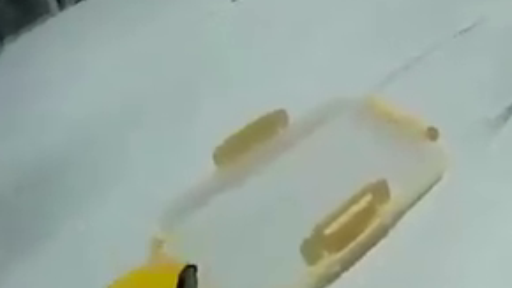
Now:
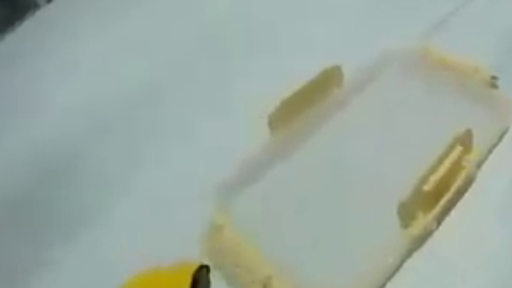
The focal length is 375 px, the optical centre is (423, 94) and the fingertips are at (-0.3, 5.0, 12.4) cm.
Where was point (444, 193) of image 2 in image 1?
[353, 237]
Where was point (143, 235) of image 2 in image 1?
[104, 241]
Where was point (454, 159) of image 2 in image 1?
[363, 207]
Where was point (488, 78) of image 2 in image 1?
[425, 130]
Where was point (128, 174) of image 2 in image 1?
[100, 185]
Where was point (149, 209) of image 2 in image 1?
[112, 219]
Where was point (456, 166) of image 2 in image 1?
[367, 214]
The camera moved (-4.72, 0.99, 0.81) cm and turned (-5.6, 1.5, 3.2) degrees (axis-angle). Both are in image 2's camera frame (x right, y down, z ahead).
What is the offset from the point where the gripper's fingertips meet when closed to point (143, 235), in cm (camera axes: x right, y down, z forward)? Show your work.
In image 1: (104, 241)
Lens distortion: too large to triangulate
Depth by eye ~ 16.7 cm
Right of the camera ~ -16.9 cm
Down from the camera ~ 8.5 cm
From the fingertips = (right, down, depth) - fingertips = (-16.9, 8.5, 16.7) - (-0.3, 5.0, 12.4) = (-16.6, 3.5, 4.3) cm
If I closed now, would that point be between the fingertips? no
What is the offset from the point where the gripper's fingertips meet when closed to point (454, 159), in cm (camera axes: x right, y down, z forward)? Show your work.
In image 1: (363, 207)
Lens distortion: small
Without the rotation = (363, 207) rotated by (5.6, -1.5, -3.2) degrees = (360, 172)
Disparity in x = 360 - 454 = -94 px
Pixels from centre = 360 - 423 = -63 px
Depth = (focal length * move right - pixels from centre * move ahead) / disparity = (375 * (-4.72) - (-63) * 0.81) / (-94) = (-1770 - (-51.03)) / (-94) = -1718.97 / (-94) = 18.3 cm
Right of the camera = (x - centre x) * depth / focal length = (454 - 423) * 18.3 / 375 = 1.5 cm
Down from the camera = (y - centre y) * depth / focal length = (159 - 94) * 18.3 / 375 = 3.2 cm
From the fingertips = (right, down, depth) - fingertips = (1.5, 3.2, 18.3) - (-0.3, 5.0, 12.4) = (1.8, -1.8, 5.9) cm
If I closed now, would that point be between the fingertips? no
